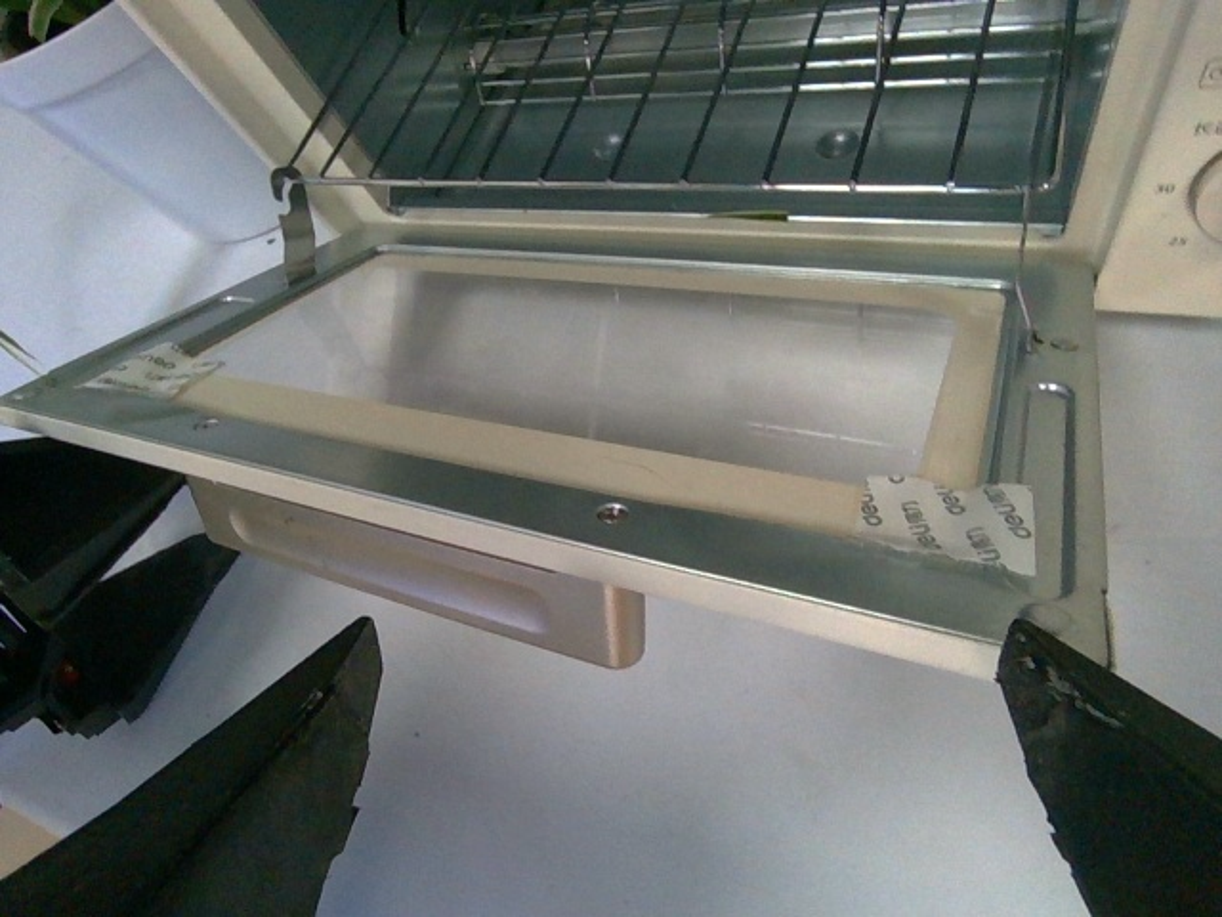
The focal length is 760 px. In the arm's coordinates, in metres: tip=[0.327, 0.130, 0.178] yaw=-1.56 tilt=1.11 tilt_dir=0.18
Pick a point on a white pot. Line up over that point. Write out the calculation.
White pot: pixel (100, 85)
Going straight down, the gripper lands at: (804, 802)
Error right in the picture ≈ -0.248 m
Error up in the picture ≈ 0.278 m
Picture right, in the arm's axes = (cos(yaw), sin(yaw)) = (cos(-1.56), sin(-1.56)) = (0.011, -1.000)
Picture up, in the arm's axes = (-sin(yaw), cos(yaw)) = (1.000, 0.011)
Move = error right · picture right + error up · picture up = -0.248 · (0.011, -1.000) + 0.278 · (1.000, 0.011) = (0.275, 0.251) m
Target = tip + move = (0.327, 0.130) + (0.275, 0.251) = (0.602, 0.381) m
Length of the move = √(0.275² + 0.251²) = 0.372 m
Lined up before the move (within 0.02 m)? 0.372 ≥ 0.02, so no
